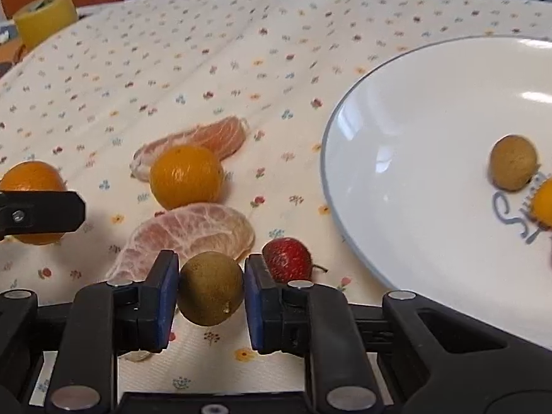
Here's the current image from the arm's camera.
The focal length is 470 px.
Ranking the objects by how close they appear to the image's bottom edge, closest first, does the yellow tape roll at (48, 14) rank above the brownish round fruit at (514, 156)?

No

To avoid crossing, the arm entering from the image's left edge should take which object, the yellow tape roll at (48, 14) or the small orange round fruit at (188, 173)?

The yellow tape roll

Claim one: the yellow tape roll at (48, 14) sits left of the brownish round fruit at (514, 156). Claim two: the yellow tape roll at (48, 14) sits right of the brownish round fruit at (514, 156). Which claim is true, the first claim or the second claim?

The first claim

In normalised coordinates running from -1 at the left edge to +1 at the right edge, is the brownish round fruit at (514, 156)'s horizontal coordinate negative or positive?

Positive

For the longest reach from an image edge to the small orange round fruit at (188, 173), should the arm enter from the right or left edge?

Right

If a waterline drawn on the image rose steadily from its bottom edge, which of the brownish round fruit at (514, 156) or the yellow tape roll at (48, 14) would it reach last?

The yellow tape roll

